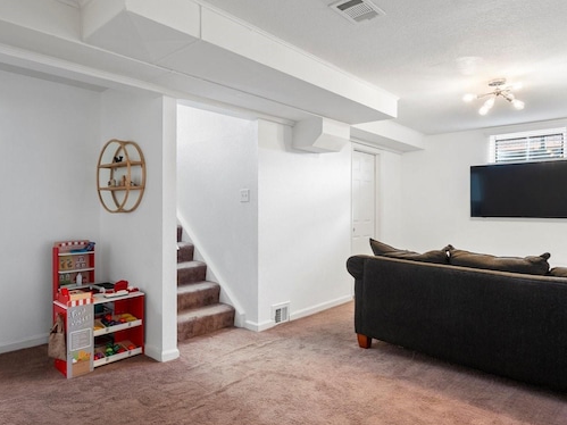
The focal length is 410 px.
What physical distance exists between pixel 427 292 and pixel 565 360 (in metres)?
0.90

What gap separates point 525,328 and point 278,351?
179cm

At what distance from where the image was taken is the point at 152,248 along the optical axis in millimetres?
3191

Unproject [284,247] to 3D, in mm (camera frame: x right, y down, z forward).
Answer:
(10, 366, 4229)

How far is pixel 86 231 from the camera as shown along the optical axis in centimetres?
375

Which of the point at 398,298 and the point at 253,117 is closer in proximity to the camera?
the point at 398,298

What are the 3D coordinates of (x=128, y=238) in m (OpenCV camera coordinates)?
(-1.33, 0.22, 3.47)

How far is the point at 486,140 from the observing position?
578cm

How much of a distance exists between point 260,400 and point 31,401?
140 centimetres

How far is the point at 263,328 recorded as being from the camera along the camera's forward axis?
391cm

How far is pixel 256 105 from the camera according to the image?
360 cm

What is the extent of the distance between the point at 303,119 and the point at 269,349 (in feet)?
7.41

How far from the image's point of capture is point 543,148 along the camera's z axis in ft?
17.7

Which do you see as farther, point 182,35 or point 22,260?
point 22,260

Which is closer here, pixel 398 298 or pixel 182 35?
pixel 182 35

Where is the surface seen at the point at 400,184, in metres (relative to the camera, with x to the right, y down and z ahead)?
(1.88, -0.44, 6.61)

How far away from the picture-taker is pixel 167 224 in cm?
315

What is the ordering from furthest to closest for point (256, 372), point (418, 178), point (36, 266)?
point (418, 178)
point (36, 266)
point (256, 372)

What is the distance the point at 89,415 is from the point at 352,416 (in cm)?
151

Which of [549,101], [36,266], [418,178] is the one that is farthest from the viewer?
[418,178]

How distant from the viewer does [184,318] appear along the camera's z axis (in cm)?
367

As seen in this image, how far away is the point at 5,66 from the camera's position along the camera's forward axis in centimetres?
317

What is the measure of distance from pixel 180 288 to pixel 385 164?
3633mm
